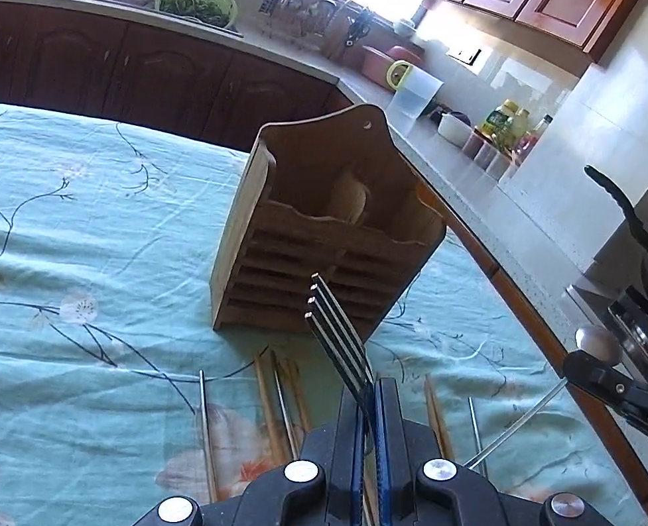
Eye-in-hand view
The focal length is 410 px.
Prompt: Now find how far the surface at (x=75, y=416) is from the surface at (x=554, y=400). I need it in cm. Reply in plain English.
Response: They're about 48.6 cm apart.

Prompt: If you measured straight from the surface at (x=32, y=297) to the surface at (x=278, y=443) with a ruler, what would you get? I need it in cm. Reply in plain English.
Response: My estimate is 22.2 cm.

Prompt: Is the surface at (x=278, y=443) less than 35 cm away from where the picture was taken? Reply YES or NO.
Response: YES

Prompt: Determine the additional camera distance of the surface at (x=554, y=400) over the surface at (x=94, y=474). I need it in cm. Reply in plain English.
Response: It's 23.6 cm farther away.

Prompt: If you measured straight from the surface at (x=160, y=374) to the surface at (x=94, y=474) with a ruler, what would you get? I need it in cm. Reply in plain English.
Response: Best guess: 9.4 cm.

